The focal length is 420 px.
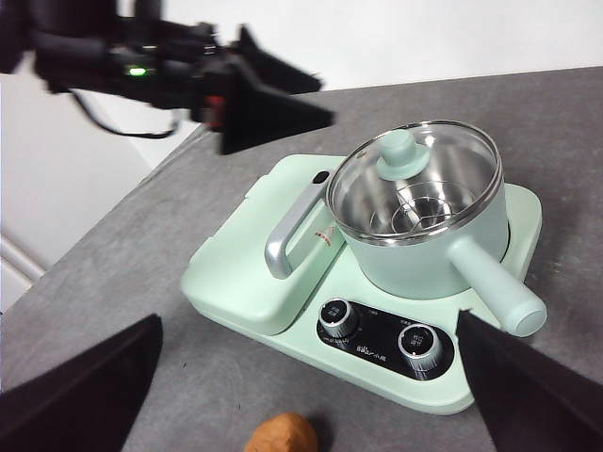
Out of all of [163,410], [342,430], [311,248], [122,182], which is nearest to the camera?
[342,430]

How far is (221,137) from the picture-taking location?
0.330 metres

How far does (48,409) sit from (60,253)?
1640mm

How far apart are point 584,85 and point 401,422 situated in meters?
0.538

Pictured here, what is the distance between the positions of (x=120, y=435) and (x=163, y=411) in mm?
445

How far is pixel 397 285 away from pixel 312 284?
9.6 cm

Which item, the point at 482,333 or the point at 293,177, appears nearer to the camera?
the point at 482,333

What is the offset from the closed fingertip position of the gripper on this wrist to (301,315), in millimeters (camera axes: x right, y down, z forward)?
(-8, 66, 318)

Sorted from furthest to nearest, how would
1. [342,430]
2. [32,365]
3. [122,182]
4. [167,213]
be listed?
[122,182]
[167,213]
[32,365]
[342,430]

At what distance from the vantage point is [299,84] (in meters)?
0.372

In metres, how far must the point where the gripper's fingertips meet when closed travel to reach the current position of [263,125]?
0.226

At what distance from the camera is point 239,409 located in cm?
45.7

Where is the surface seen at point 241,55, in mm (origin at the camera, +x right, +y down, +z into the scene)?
(-51, -129, 325)

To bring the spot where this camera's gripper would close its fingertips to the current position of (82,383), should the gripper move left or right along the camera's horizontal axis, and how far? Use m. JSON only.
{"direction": "left", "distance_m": 0.046}

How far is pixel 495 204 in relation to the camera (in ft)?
1.155

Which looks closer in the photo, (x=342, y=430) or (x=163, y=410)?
(x=342, y=430)

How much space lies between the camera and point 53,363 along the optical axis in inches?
24.99

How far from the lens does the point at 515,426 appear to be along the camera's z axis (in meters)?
0.093

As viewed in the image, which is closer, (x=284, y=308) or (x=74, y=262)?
(x=284, y=308)

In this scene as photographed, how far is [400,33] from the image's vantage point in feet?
2.478

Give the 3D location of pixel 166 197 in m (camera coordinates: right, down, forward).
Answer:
(-0.292, -0.056, 0.871)

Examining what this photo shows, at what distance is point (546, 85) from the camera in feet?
2.109

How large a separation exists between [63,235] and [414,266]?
146.7 centimetres

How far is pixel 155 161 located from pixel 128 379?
1.640m

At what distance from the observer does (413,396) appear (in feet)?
1.120

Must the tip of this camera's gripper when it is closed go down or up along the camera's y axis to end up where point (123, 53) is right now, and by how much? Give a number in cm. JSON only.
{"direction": "up", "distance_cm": 14.7}

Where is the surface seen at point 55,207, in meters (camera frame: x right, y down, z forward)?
(-0.861, -0.057, 1.448)
